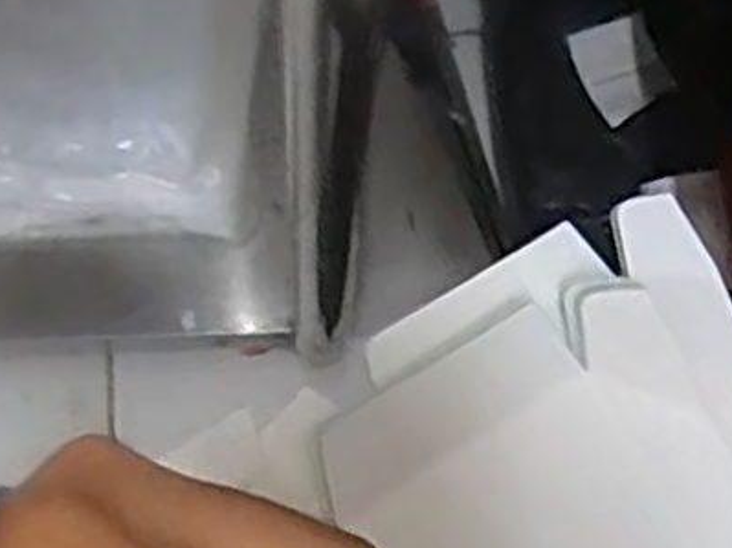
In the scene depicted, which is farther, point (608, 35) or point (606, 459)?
point (608, 35)

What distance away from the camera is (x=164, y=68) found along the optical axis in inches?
31.58

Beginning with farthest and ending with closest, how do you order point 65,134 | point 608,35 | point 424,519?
point 608,35 → point 65,134 → point 424,519

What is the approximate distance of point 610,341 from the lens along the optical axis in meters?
0.45

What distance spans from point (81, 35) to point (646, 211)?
0.48 m

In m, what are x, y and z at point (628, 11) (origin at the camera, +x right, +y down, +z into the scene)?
(0.206, -0.206, 0.933)

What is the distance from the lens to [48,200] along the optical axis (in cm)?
81.2

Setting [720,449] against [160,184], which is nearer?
[720,449]

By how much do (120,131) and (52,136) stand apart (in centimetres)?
4.6

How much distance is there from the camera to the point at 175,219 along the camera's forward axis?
80.8 cm

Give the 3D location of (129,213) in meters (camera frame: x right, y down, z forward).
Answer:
(-0.165, -0.042, 0.812)

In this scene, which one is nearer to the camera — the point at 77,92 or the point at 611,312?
the point at 611,312

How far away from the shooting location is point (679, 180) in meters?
0.83

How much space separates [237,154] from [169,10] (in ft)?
0.40

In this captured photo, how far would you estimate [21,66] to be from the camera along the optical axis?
2.594ft

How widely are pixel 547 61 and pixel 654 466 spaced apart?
54.6 centimetres

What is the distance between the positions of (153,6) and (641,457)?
520mm

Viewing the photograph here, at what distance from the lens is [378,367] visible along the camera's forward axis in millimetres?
451

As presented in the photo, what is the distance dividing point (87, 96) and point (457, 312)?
1.406 feet

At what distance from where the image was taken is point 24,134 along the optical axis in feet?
2.55

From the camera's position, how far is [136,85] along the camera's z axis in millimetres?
796

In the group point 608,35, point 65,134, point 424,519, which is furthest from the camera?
point 608,35

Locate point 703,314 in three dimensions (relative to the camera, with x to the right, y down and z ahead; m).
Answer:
(0.128, 0.015, 0.460)
